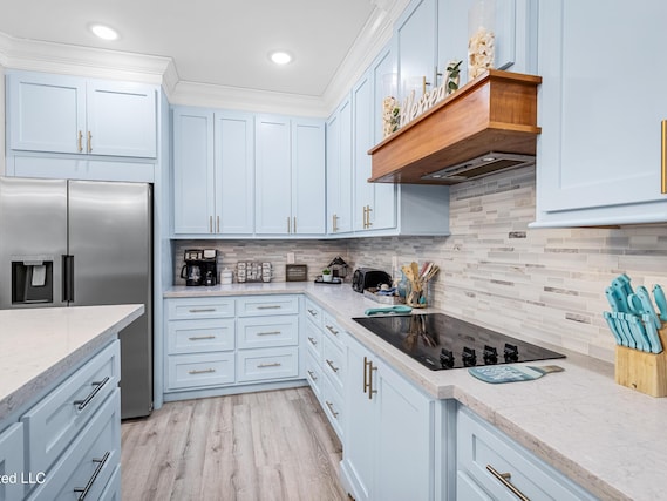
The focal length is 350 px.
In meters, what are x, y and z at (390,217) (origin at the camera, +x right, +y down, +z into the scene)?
(0.33, -0.19, 2.03)

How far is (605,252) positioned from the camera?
119 cm

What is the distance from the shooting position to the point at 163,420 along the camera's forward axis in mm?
2467

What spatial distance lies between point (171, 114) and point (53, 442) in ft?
9.19

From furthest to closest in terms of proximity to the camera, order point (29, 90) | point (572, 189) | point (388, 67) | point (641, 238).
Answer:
point (29, 90)
point (388, 67)
point (641, 238)
point (572, 189)

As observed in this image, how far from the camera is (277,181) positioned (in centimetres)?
325

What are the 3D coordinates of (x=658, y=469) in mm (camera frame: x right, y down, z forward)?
(545, 369, 611)

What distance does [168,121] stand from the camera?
114 inches

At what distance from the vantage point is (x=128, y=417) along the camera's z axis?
244 centimetres

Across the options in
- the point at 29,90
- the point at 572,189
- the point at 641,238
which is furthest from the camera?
the point at 29,90

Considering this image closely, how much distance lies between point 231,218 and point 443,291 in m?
1.97

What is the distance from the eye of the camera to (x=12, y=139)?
235cm

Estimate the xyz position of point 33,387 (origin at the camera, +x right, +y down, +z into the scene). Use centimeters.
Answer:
(-65, 30, 73)

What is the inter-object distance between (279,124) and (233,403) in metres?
2.48

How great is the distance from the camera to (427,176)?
1.79 meters

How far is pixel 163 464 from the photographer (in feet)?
6.45

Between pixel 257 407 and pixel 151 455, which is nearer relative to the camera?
pixel 151 455

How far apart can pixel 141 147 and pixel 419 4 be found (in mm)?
2155

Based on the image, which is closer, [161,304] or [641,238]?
[641,238]

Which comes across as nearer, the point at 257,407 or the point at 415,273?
the point at 415,273

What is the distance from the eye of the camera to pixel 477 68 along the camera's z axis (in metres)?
1.17

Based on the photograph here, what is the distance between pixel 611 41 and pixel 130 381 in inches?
119

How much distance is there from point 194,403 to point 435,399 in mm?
2398
